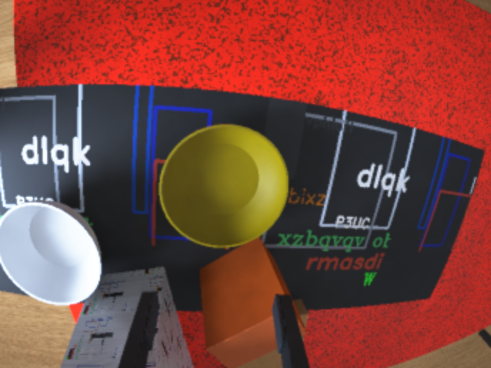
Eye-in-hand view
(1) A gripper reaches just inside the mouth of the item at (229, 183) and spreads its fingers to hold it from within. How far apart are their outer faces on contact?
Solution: About 10 centimetres.
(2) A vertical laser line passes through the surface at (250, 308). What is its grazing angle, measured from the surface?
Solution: About 0°.
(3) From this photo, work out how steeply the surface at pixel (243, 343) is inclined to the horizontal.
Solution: About 1°.
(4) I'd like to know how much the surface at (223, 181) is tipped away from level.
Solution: About 0°.
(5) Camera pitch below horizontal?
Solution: About 69°.
